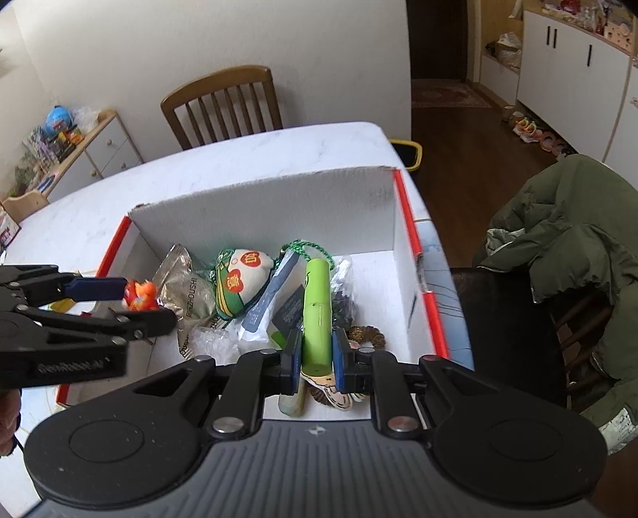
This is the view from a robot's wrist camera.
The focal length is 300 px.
| measured depth of the spot at [541, 242] | 47 cm |
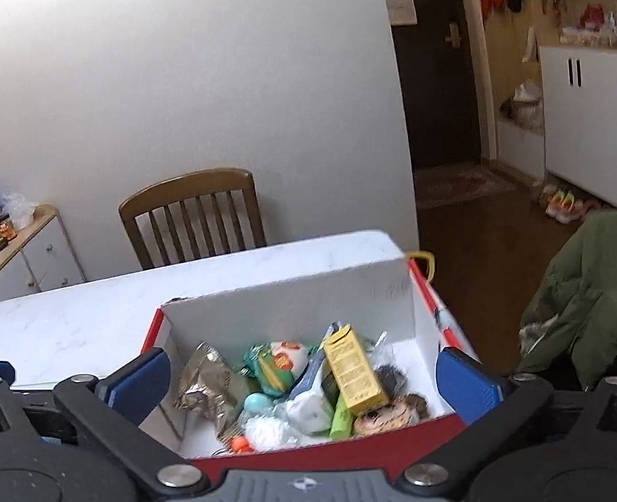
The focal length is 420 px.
| measured depth of the spot at [589, 109] | 177 cm |
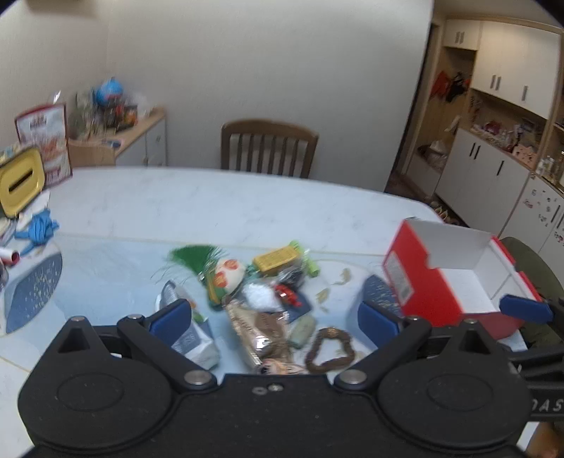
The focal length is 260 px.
| measured depth of the spot at [381, 36] | 96 cm |
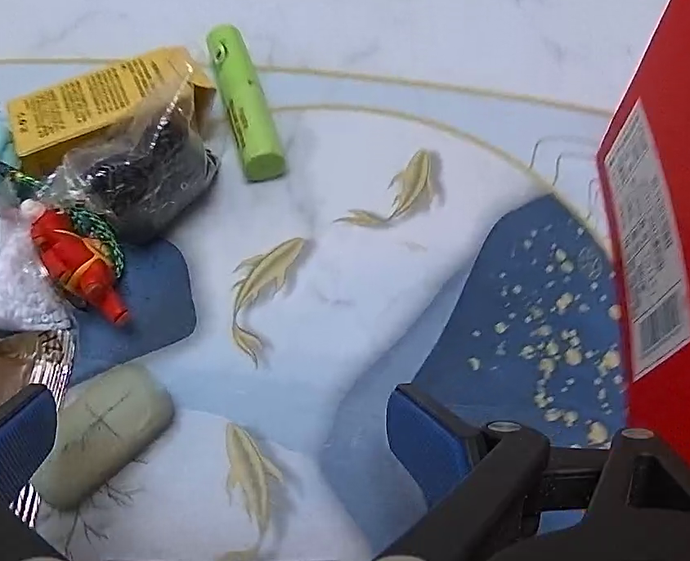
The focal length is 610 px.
| measured depth of the spot at [366, 74] | 27 cm |
